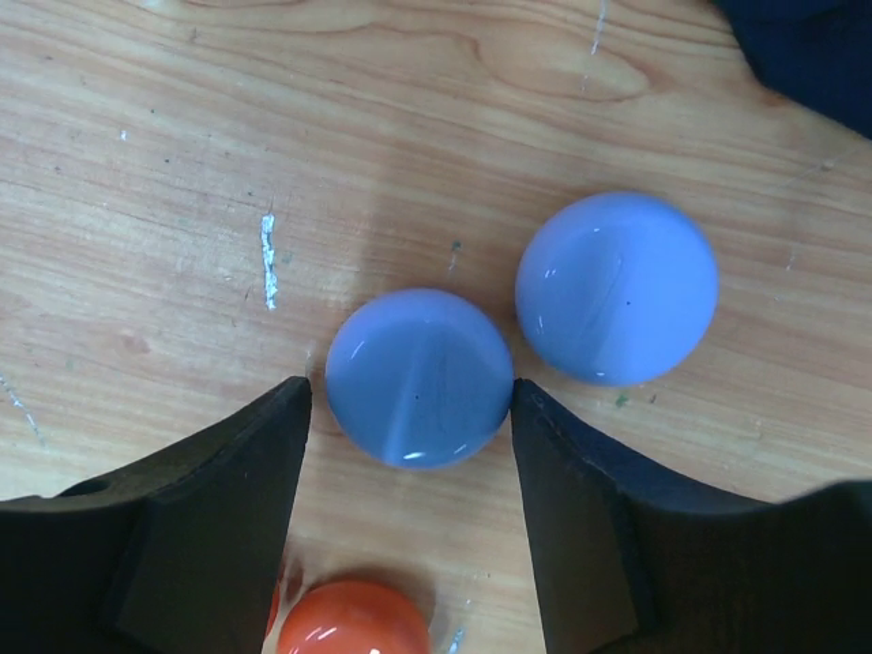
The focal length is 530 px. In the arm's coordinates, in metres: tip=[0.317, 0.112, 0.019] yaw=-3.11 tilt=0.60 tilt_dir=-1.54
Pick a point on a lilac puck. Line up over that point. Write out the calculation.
Lilac puck: at (418, 378)
Going straight down, the gripper lands at: (409, 393)
Offset right in the image ≈ 0.003 m
Offset up in the image ≈ 0.011 m
Image right, in the arm's axes = (cos(yaw), sin(yaw)) = (cos(-3.11), sin(-3.11)) = (-1.000, -0.032)
Image up, in the arm's axes = (-sin(yaw), cos(yaw)) = (0.032, -1.000)
Move = offset right × image right + offset up × image up = 0.003 × (-1.000, -0.032) + 0.011 × (0.032, -1.000) = (-0.003, -0.011) m
New position = tip + move = (0.317, 0.112) + (-0.003, -0.011) = (0.314, 0.101) m
Distance to move = √((-0.003)² + (-0.011)²) = 0.011 m
Lined up to begin with (within 0.02 m)? 0.011 < 0.02, so yes
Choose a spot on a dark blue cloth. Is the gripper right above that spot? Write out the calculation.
Dark blue cloth: at (807, 48)
Going straight down, the gripper lands at: (409, 393)
Offset right in the image ≈ 0.090 m
Offset up in the image ≈ 0.087 m
Image right, in the arm's axes = (cos(yaw), sin(yaw)) = (cos(-3.11), sin(-3.11)) = (-1.000, -0.032)
Image up, in the arm's axes = (-sin(yaw), cos(yaw)) = (0.032, -1.000)
Move = offset right × image right + offset up × image up = 0.090 × (-1.000, -0.032) + 0.087 × (0.032, -1.000) = (-0.087, -0.090) m
New position = tip + move = (0.317, 0.112) + (-0.087, -0.090) = (0.230, 0.022) m
Distance to move = √((-0.087)² + (-0.090)²) = 0.125 m
Lined up (within 0.02 m)? 0.125 ≥ 0.02, so no
